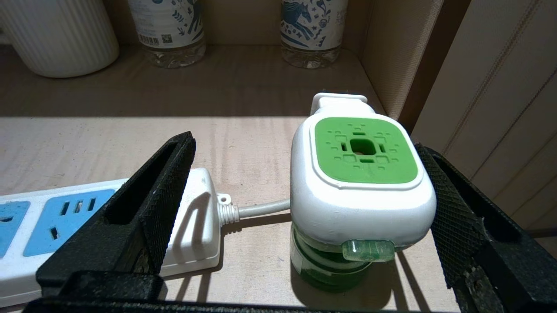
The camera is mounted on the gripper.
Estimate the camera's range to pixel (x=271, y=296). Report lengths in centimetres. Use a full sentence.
The camera is separated from pixel (x=271, y=296) by 14.3 centimetres.
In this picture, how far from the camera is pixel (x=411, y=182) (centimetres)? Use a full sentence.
Pixel (x=411, y=182) has a depth from the camera of 8.7 centimetres.
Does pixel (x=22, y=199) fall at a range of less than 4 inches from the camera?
No
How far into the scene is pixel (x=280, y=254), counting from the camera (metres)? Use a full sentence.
Pixel (x=280, y=254) sits 0.159 metres from the camera.
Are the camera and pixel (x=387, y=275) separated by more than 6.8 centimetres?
Yes
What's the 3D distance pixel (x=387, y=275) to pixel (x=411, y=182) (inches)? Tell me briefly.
Straight-line distance, pixel (x=387, y=275) to pixel (x=411, y=182): 3.5 inches.
